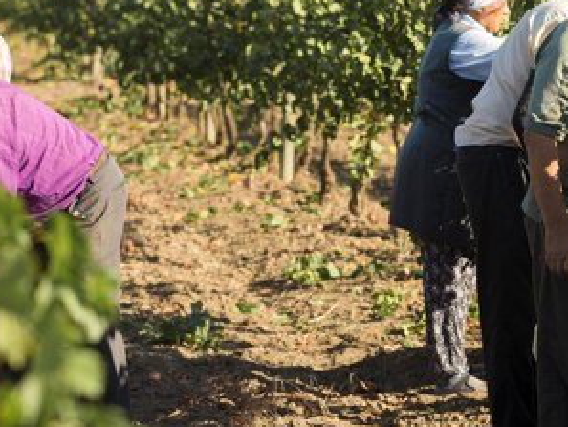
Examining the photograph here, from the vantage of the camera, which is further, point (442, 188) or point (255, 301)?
point (255, 301)

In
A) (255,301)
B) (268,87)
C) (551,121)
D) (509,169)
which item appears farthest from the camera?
(268,87)

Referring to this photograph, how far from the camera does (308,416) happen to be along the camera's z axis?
22.7 feet

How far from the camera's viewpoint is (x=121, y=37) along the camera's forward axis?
62.6 feet

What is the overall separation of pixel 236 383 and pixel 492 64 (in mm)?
2071

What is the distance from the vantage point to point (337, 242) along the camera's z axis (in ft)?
37.4

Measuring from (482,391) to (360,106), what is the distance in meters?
4.94

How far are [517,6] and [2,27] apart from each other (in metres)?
29.2

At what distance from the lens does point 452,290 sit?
6973mm

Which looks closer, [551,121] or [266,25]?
[551,121]

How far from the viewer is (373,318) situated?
890 centimetres

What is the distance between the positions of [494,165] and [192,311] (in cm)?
316

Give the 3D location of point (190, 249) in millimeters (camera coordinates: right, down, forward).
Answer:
(-585, 227, 11362)

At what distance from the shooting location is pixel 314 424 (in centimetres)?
679

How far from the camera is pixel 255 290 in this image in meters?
10.1

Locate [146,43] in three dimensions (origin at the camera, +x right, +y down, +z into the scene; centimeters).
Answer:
(-140, -173, 1847)

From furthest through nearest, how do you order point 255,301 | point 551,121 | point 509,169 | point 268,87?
point 268,87, point 255,301, point 509,169, point 551,121

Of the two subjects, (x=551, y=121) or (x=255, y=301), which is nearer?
(x=551, y=121)

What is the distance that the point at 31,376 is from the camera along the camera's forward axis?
176 centimetres

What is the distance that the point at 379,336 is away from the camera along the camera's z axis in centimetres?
840

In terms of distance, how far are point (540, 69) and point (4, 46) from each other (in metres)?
1.69

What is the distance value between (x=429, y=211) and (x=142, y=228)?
232 inches

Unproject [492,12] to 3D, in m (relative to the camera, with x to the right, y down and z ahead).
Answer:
(0.73, -0.71, 6.38)
